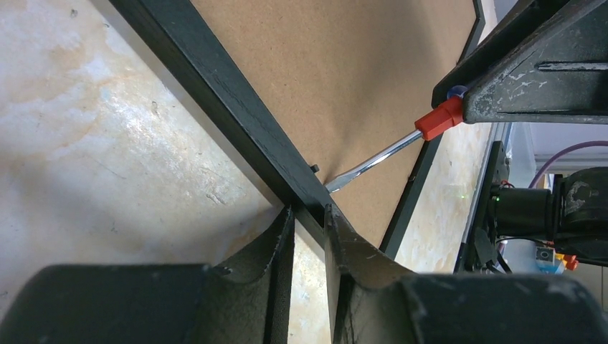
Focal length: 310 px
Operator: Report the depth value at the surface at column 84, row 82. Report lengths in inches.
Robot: 3.6
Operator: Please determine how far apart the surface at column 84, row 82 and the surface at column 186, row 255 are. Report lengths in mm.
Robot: 67
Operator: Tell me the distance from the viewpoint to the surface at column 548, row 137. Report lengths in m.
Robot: 0.626
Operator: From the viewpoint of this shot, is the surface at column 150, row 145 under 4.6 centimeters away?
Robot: no
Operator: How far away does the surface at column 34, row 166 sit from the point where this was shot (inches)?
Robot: 3.3
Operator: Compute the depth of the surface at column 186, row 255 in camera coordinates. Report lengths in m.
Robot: 0.116
